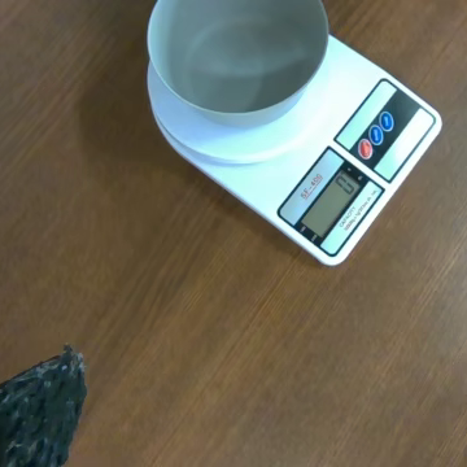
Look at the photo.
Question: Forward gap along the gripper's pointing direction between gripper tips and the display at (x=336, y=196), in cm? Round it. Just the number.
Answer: 23

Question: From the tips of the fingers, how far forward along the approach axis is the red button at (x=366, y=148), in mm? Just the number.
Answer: 254

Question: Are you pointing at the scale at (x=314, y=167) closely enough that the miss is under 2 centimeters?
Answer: no

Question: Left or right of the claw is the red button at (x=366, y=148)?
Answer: right

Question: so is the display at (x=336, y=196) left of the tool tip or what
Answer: no

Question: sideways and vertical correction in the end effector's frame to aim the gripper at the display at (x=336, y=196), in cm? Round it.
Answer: right 4; down 4

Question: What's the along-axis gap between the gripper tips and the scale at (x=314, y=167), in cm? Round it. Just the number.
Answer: 24

